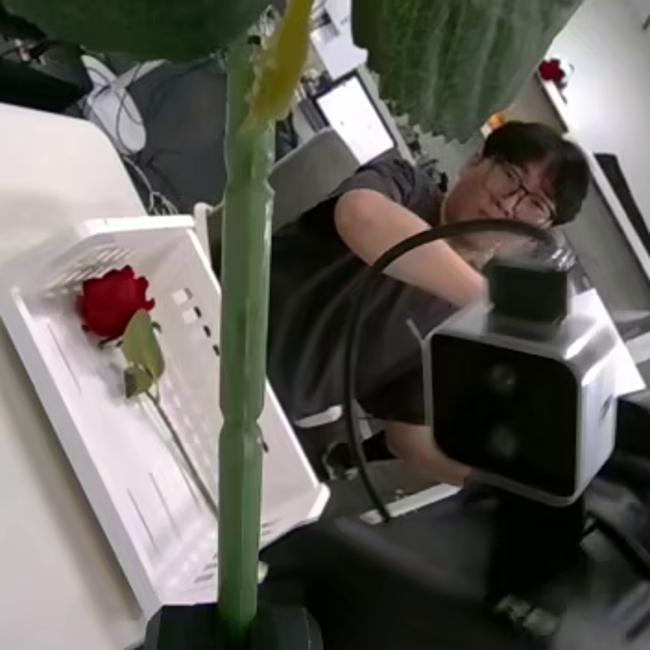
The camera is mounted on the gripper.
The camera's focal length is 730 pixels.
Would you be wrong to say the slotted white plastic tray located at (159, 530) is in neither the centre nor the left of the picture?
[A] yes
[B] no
A
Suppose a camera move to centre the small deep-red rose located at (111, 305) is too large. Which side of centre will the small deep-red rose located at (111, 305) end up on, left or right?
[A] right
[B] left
A
